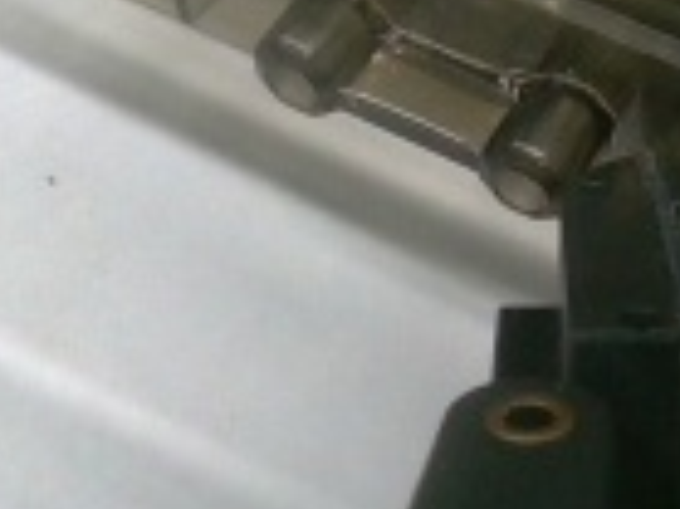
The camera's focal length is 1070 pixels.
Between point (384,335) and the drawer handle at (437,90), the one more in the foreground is the drawer handle at (437,90).
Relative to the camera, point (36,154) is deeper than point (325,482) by 3.7 cm.
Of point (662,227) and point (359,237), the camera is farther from point (359,237).
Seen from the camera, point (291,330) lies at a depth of 18.6 cm.
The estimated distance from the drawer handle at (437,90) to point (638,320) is 3.7 cm.
